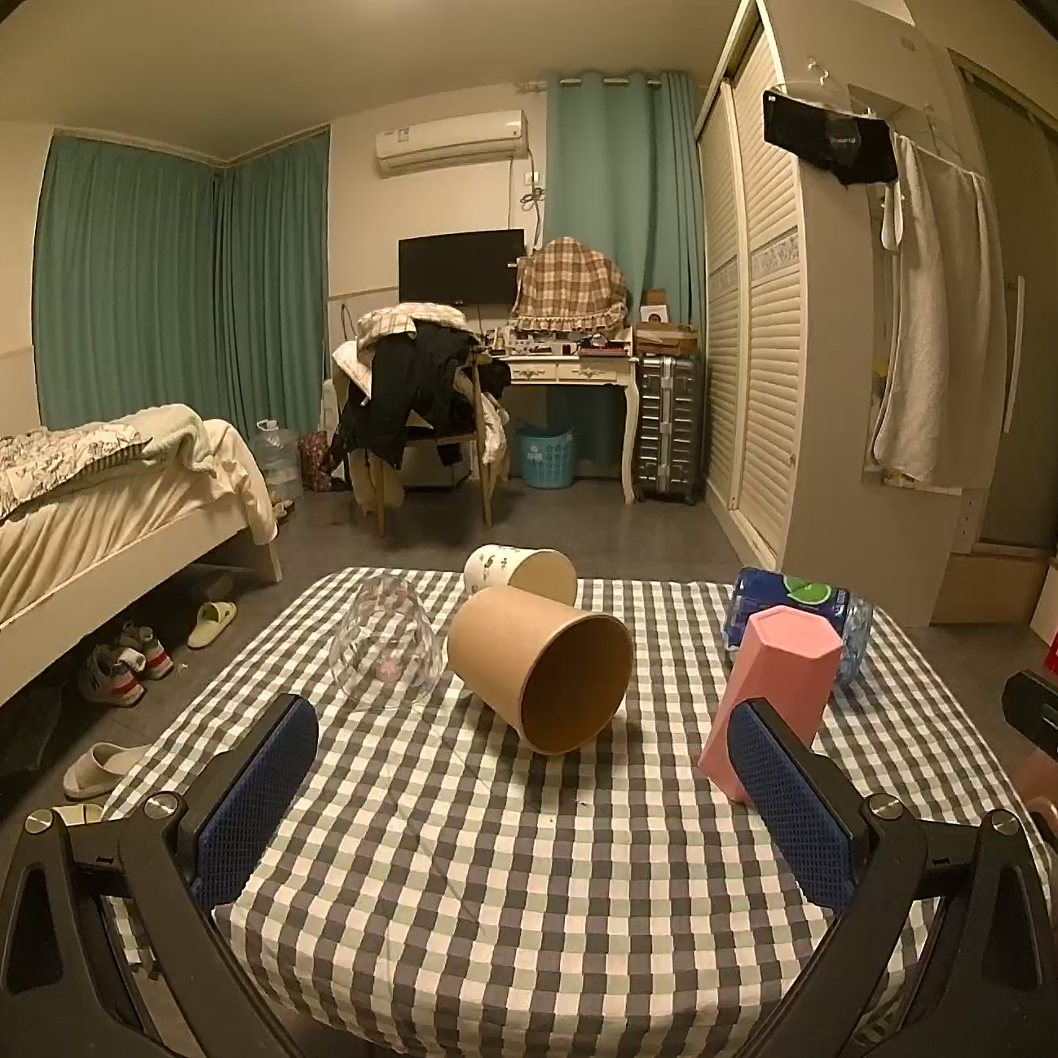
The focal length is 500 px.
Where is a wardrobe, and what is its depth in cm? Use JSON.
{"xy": [784, 325], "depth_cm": 127.4}
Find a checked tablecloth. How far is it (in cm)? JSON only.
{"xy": [540, 855], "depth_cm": 21.0}
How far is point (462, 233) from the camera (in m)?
2.37
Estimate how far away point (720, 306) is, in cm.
201.3
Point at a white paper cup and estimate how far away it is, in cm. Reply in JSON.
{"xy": [519, 572], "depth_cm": 37.0}
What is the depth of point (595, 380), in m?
2.20
